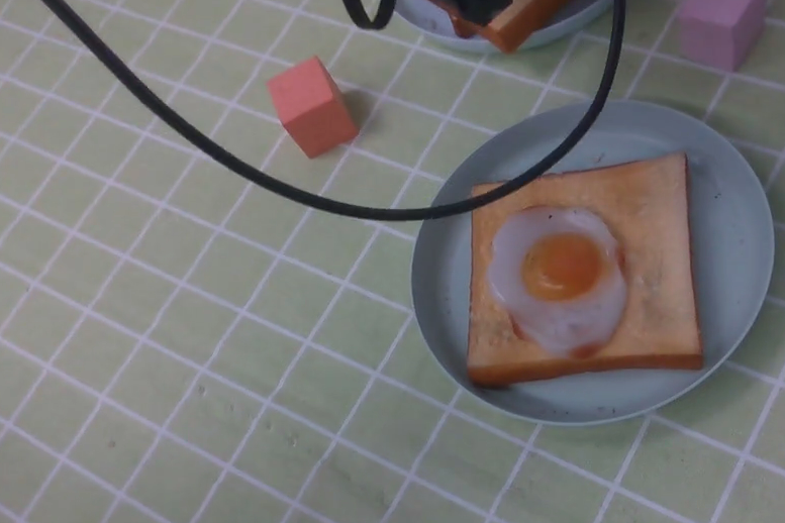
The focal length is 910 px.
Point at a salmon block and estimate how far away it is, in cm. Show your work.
Pixel: (316, 120)
Edge pixels: (291, 69), (331, 148)
Size in the image = √((331 − 291)² + (148 − 69)²) = 89 px
Physical size ≈ 5.0 cm
Distance from the camera = focal length × physical size ÷ size in the image = 910 × 5.0 ÷ 89 = 51.1 cm
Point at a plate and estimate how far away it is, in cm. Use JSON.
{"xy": [640, 130], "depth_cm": 50.1}
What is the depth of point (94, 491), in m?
0.50
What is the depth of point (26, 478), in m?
0.52
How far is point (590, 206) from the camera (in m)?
0.48
